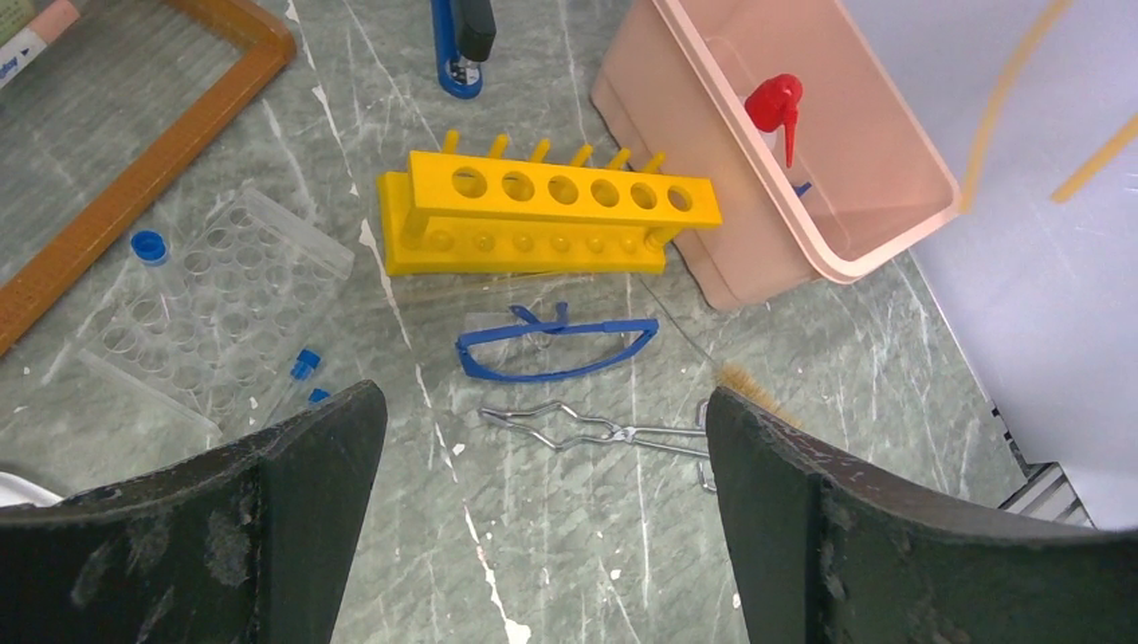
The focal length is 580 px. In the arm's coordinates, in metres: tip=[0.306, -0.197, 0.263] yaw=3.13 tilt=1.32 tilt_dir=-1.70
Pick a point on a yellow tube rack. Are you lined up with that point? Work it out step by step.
Yellow tube rack: pixel (487, 213)
Going straight down, the gripper lands at: (390, 498)
Gap right in the image ≈ 0.023 m
Gap up in the image ≈ 0.159 m
Image right, in the arm's axes = (cos(yaw), sin(yaw)) = (cos(3.13), sin(3.13)) = (-1.000, 0.012)
Image up, in the arm's axes = (-sin(yaw), cos(yaw)) = (-0.012, -1.000)
Move = gap right * image right + gap up * image up = 0.023 * (-1.000, 0.012) + 0.159 * (-0.012, -1.000) = (-0.025, -0.159) m
Target = tip + move = (0.306, -0.197) + (-0.025, -0.159) = (0.281, -0.356) m
Distance to move = sqrt((-0.025)^2 + (-0.159)^2) = 0.161 m
Lined up (within 0.02 m)? 0.161 >= 0.02, so no
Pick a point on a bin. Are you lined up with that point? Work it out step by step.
Bin: pixel (697, 50)
Going straight down, the gripper lands at: (390, 498)
Gap right in the image ≈ 0.147 m
Gap up in the image ≈ 0.294 m
Image right, in the arm's axes = (cos(yaw), sin(yaw)) = (cos(3.13), sin(3.13)) = (-1.000, 0.012)
Image up, in the arm's axes = (-sin(yaw), cos(yaw)) = (-0.012, -1.000)
Move = gap right * image right + gap up * image up = 0.147 * (-1.000, 0.012) + 0.294 * (-0.012, -1.000) = (-0.151, -0.292) m
Target = tip + move = (0.306, -0.197) + (-0.151, -0.292) = (0.155, -0.489) m
Distance to move = sqrt((-0.151)^2 + (-0.292)^2) = 0.329 m
Lined up (within 0.02 m)? 0.329 >= 0.02, so no
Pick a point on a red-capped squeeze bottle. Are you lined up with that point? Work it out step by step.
Red-capped squeeze bottle: pixel (772, 101)
Going straight down, the gripper lands at: (390, 498)
Gap right in the image ≈ 0.221 m
Gap up in the image ≈ 0.285 m
Image right, in the arm's axes = (cos(yaw), sin(yaw)) = (cos(3.13), sin(3.13)) = (-1.000, 0.012)
Image up, in the arm's axes = (-sin(yaw), cos(yaw)) = (-0.012, -1.000)
Move = gap right * image right + gap up * image up = 0.221 * (-1.000, 0.012) + 0.285 * (-0.012, -1.000) = (-0.224, -0.282) m
Target = tip + move = (0.306, -0.197) + (-0.224, -0.282) = (0.082, -0.479) m
Distance to move = sqrt((-0.224)^2 + (-0.282)^2) = 0.360 m
Lined up (within 0.02 m)? 0.360 >= 0.02, so no
